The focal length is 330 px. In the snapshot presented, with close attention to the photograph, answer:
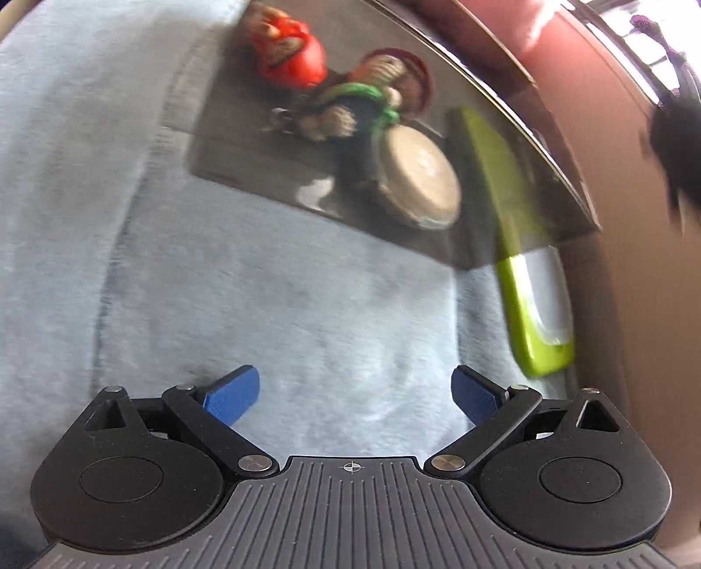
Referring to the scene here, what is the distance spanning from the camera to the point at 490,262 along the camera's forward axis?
0.296 meters

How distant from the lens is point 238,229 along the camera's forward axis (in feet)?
0.600

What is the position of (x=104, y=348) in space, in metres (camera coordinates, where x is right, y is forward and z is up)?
(-0.118, 0.122, -0.026)

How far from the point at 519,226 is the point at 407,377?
150 mm

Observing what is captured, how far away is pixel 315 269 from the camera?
0.209m

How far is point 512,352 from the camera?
0.303m

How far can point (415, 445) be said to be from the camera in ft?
0.740

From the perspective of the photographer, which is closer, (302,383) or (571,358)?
(302,383)

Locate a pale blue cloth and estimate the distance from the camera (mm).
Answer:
[285,285], 193 mm

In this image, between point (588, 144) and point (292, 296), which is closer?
point (292, 296)

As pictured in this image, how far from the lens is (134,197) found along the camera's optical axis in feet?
0.478

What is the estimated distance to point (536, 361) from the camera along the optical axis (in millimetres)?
309

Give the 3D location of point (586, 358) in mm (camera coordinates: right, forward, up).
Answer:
(383, 430, -108)

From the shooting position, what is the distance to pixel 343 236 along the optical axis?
0.757 feet

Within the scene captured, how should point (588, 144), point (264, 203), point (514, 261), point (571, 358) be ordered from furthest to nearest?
point (588, 144) → point (571, 358) → point (514, 261) → point (264, 203)

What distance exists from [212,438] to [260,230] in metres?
0.145

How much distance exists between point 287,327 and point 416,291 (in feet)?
0.390

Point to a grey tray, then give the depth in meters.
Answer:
(246, 162), 0.190 meters

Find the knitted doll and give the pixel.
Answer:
[359, 101]

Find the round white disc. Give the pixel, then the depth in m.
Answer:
(416, 180), 0.202 m

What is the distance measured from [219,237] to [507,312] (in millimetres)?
274
